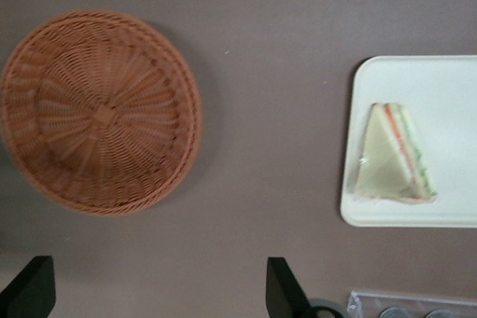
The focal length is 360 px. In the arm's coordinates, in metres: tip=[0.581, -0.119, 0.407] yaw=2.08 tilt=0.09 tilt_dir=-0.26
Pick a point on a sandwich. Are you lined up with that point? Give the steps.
Sandwich: at (394, 156)
Where the gripper would land: (196, 126)
Offset right in the image ~ 0.275 m
Offset up in the image ~ -0.043 m
Image right, in the arm's axes = (cos(yaw), sin(yaw)) = (cos(2.08), sin(2.08)) = (-0.487, 0.873)
Image up, in the arm's axes = (-sin(yaw), cos(yaw)) = (-0.873, -0.487)
Move = offset right * image right + offset up * image up = 0.275 * (-0.487, 0.873) + (-0.043) * (-0.873, -0.487) = (-0.096, 0.261) m
Goal = tip + move = (0.581, -0.119) + (-0.096, 0.261) = (0.485, 0.142) m
Length of the move = sqrt((-0.096)**2 + 0.261**2) = 0.278 m
Lined up (within 0.02 m)? 0.278 >= 0.02, so no
